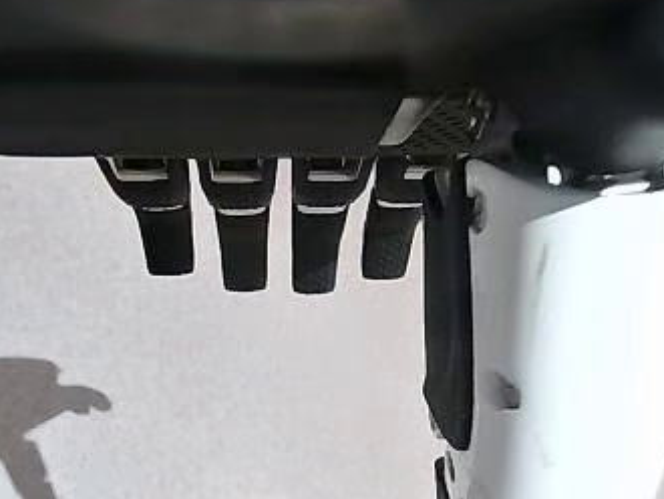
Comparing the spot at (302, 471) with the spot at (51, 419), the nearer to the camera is the spot at (51, 419).
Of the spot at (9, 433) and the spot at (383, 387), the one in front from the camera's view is the spot at (9, 433).
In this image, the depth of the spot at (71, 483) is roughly 59 centimeters.
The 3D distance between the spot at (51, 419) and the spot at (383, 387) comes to 42 centimeters.
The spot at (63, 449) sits 60 centimeters from the camera.
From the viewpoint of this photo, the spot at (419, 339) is 92 centimeters away.
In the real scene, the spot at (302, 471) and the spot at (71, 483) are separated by 27 centimeters, point to point.
